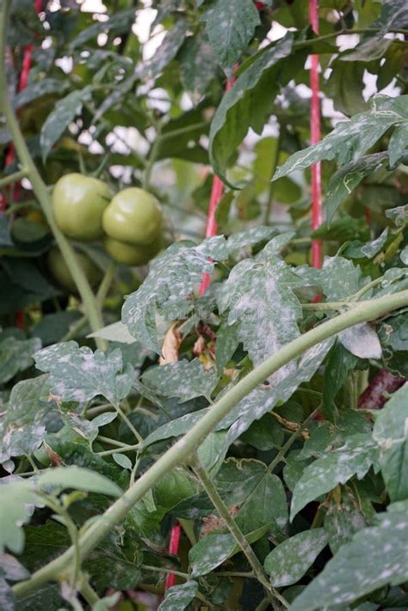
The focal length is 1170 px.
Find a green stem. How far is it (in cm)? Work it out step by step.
Location: (151, 159)
Opposite edges: (144, 188), (160, 125)
Span in pixels = √((160 − 144)² + (188 − 125)²) = 65 px
Real span ≈ 6.0 cm
Depth = focal length × real span / span in pixels = 1170 × 6.0 / 65 = 108.0 cm
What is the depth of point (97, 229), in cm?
101.9
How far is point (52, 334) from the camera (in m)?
1.04
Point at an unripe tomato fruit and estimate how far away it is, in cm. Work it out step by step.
Location: (80, 205)
Opposite edges: (76, 173), (85, 241)
Span in pixels = √((85 − 76)² + (241 − 173)²) = 69 px
Real span ≈ 5.9 cm
Depth = focal length × real span / span in pixels = 1170 × 5.9 / 69 = 100.0 cm
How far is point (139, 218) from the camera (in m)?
0.99
